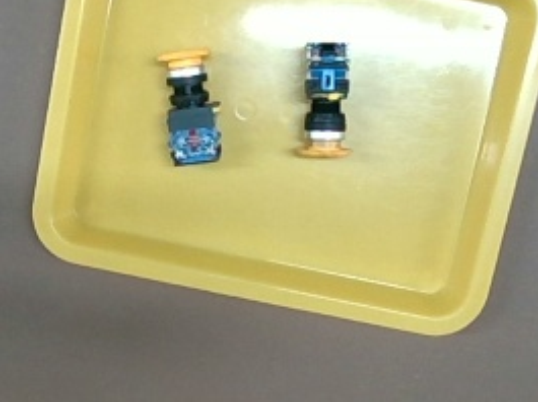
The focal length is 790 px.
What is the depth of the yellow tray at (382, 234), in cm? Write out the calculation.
True size ≈ 33.2 cm
Edges: (55, 66), (521, 159)
Apparent size = sqrt((521 - 55)^2 + (159 - 66)^2) = 475 px
Distance from the camera = focal length * true size / apparent size = 790 * 33.2 / 475 = 55.2 cm
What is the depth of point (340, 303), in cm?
56.6
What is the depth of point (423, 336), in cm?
59.0
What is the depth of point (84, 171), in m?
0.590
